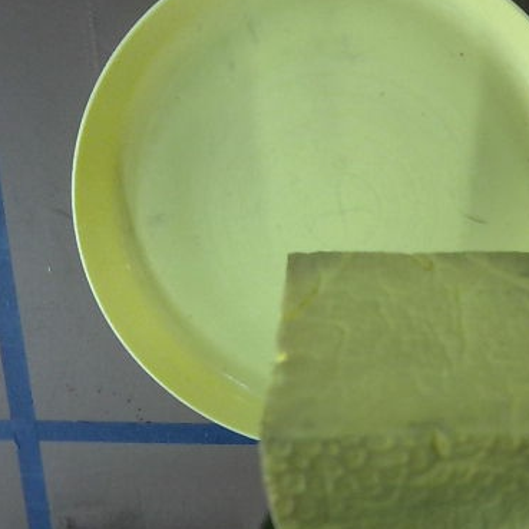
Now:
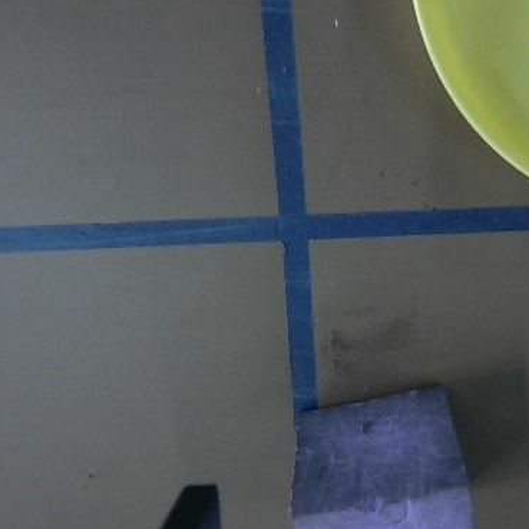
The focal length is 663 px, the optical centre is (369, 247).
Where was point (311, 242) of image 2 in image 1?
[42, 443]
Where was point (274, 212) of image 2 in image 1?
[6, 416]
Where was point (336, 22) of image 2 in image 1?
[49, 269]
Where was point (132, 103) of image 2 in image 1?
out of view
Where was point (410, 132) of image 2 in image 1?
[122, 358]
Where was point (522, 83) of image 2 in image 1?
[213, 327]
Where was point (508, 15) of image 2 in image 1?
[195, 273]
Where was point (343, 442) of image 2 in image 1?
out of view
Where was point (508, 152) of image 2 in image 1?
[186, 393]
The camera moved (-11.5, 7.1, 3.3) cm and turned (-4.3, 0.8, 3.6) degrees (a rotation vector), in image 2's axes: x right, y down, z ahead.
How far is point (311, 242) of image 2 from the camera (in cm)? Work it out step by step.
In image 1: (42, 443)
Lens distortion: small
Corrected for the turn = (42, 443) rotated by (4.3, -0.8, -3.6) degrees = (48, 411)
Disparity in x = 48 - 311 = -263 px
Pixels from centre = 48 - 369 = -321 px
Depth = (focal length × move right - pixels from centre × move ahead) / disparity = (663 × (-11.5) - (-321) × 3.3) / (-263) = (-7624.5 - (-1059.3)) / (-263) = -6565.2 / (-263) = 25.0 cm
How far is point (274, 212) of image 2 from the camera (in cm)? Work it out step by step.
In image 1: (6, 416)
Lens distortion: small
Corrected for the turn = (6, 416) rotated by (4.3, -0.8, -3.6) degrees = (10, 387)
Disparity in x = 10 - 274 = -264 px
Pixels from centre = 10 - 369 = -359 px
Depth = (focal length × move right - pixels from centre × move ahead) / disparity = (663 × (-11.5) - (-359) × 3.3) / (-264) = (-7624.5 - (-1184.7)) / (-264) = -6439.8 / (-264) = 24.4 cm
